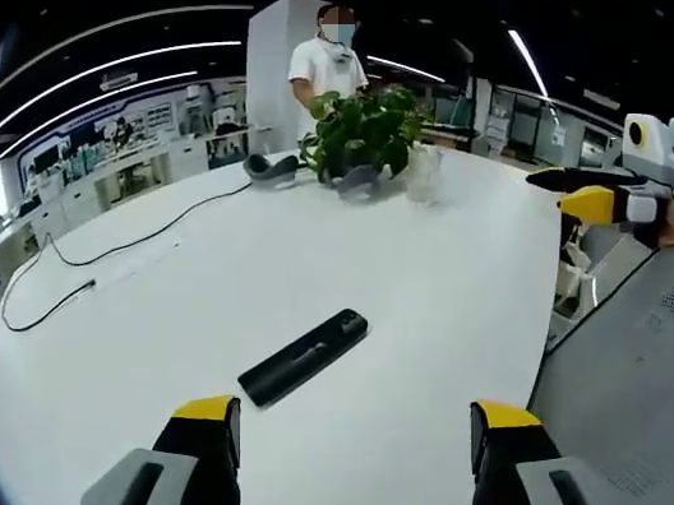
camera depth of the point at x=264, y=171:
704 mm
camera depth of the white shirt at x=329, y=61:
1291 mm
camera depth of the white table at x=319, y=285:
365 mm
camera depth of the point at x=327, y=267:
402 mm
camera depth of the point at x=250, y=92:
3058 mm
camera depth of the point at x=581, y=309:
726 mm
